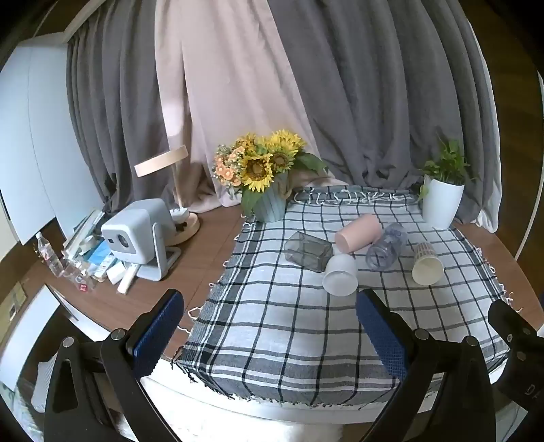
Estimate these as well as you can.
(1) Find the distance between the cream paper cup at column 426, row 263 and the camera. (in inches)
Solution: 13.4 inches
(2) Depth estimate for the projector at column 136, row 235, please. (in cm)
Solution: 41.0 centimetres
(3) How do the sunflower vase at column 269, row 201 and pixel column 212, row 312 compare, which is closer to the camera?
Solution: pixel column 212, row 312
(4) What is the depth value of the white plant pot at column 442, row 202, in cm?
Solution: 44.4 centimetres
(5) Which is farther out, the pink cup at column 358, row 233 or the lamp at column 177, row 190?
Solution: the lamp
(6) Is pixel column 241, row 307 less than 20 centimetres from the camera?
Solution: no
